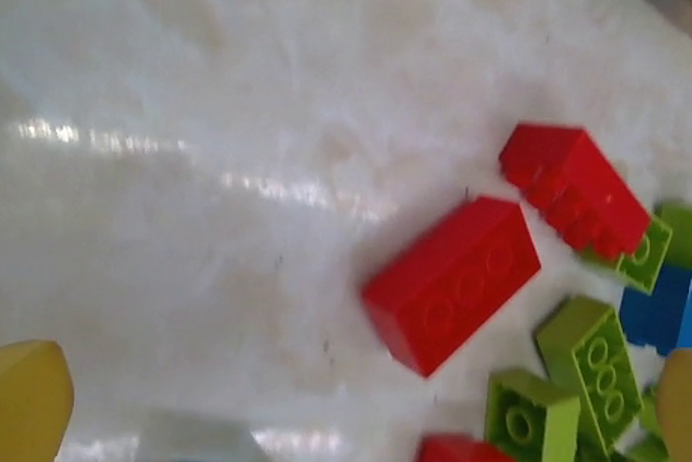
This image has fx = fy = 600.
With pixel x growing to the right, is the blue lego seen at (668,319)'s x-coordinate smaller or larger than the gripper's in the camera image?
larger
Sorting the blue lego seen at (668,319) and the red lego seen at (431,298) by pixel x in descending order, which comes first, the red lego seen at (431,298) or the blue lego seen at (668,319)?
the blue lego
